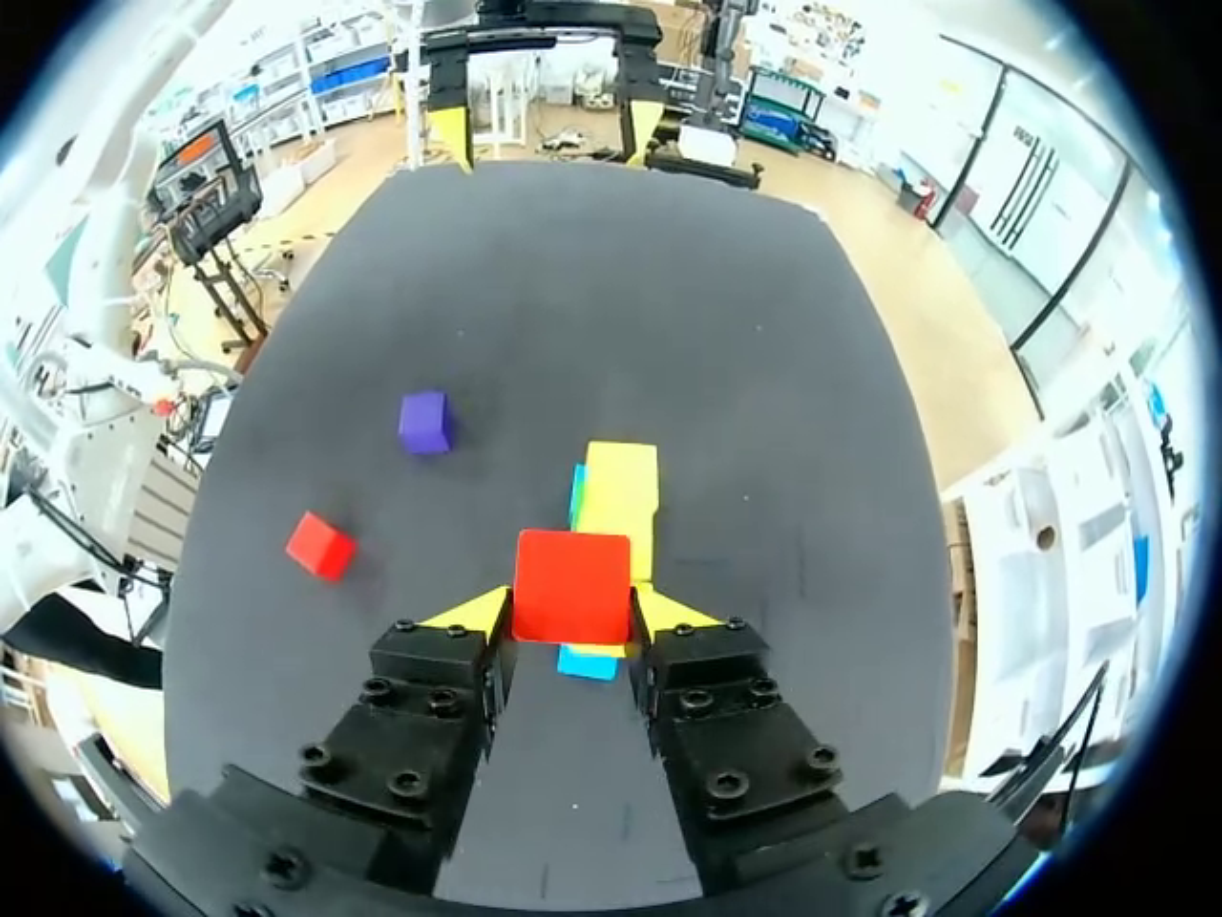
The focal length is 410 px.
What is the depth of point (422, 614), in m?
0.217
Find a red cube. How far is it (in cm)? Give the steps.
Position in the image: (575, 587)
Edges: (512, 587), (631, 587)
Size in pixels = 631 − 512 = 119 px
Real size ≈ 3.0 cm
Distance from the camera = focal length × real size ÷ size in pixels = 410 × 3.0 ÷ 119 = 10.3 cm
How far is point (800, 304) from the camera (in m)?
0.368
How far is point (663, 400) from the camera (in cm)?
29.9
